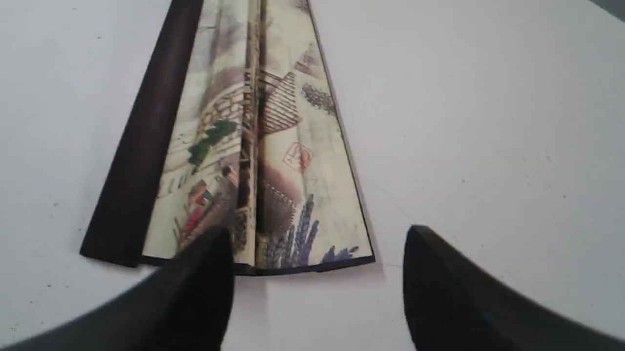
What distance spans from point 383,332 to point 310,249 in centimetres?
5.7

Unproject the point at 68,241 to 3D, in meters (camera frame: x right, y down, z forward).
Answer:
(-0.128, 0.047, 0.234)

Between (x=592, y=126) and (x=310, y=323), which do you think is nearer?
(x=310, y=323)

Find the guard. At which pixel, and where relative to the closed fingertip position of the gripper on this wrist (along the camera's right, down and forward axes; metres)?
[141,146], offset (-0.096, -0.033, 0.126)

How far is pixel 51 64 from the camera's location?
262 mm

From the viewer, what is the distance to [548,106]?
0.281 meters

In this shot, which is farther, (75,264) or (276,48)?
(276,48)

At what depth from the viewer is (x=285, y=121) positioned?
259 millimetres

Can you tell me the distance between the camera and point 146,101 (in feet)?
0.834

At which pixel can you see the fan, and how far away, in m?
(273, 146), 0.254 m

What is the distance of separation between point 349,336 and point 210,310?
0.480ft

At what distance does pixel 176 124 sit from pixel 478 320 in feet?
0.701

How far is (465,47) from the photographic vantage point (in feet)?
0.947

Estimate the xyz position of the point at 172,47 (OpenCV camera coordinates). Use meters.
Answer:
(-0.084, -0.063, 0.264)

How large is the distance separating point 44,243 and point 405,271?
20.2cm

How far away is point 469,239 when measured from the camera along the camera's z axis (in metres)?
0.250

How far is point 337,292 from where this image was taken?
23.3 cm

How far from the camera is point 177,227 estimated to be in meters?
0.227
